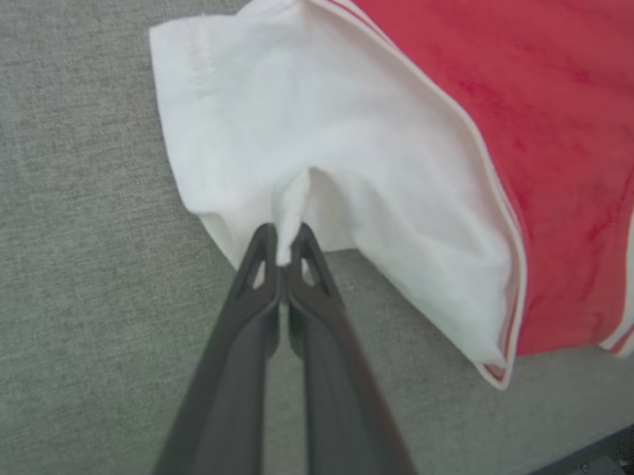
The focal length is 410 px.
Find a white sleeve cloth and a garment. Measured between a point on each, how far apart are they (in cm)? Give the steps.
White sleeve cloth: at (315, 140), depth ≈ 13.0 cm
Garment: at (597, 38), depth ≈ 15.8 cm
Gap in the image plane ≈ 12.5 cm
Depth gap = 15.8 - 13.0 = 2.8 cm
Total distance = √(gap in the image plane² + depth gap²) = √(12.5² + 2.8²) = 12.8 cm
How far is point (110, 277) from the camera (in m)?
0.12
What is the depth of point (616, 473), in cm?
34.9
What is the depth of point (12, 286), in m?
0.12
